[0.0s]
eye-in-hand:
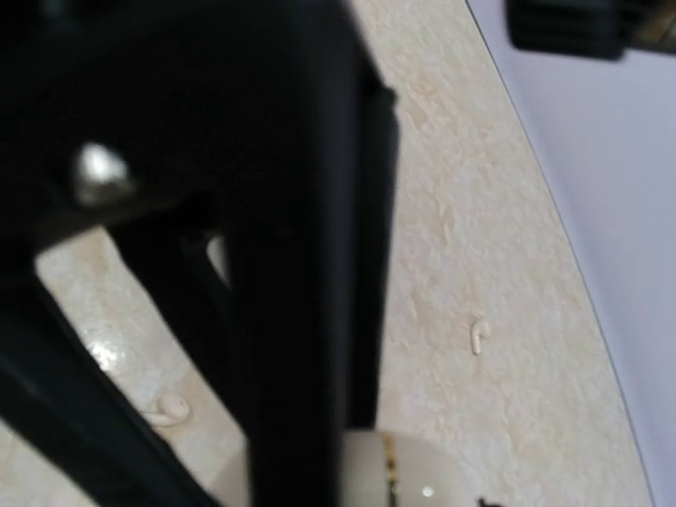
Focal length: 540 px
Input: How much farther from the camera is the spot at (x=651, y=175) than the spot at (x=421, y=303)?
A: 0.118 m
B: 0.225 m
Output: A: 0.118 m
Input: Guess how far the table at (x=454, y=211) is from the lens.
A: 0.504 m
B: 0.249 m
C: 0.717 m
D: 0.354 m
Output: A: 0.504 m
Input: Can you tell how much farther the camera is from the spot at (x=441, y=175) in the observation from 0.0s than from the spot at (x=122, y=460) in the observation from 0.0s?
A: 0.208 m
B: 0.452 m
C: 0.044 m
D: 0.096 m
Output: B: 0.452 m
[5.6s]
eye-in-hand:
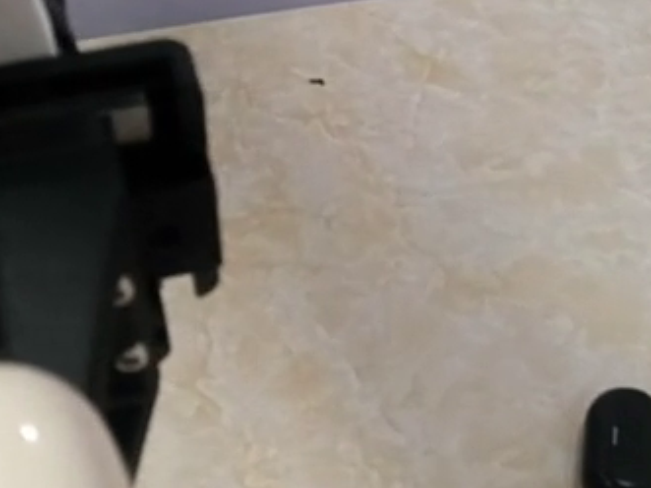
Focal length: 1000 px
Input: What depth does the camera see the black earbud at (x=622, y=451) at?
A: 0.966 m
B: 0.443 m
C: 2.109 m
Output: B: 0.443 m
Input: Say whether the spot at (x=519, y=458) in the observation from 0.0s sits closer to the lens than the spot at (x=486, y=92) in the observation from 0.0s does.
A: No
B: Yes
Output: B: Yes
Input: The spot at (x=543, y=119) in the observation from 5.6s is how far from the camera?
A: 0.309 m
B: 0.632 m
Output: B: 0.632 m
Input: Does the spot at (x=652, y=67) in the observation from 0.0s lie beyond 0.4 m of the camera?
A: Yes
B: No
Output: A: Yes
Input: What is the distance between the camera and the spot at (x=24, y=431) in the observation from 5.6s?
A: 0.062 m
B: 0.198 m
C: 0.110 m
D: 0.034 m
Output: C: 0.110 m
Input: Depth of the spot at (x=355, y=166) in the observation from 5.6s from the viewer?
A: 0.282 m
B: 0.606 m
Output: B: 0.606 m
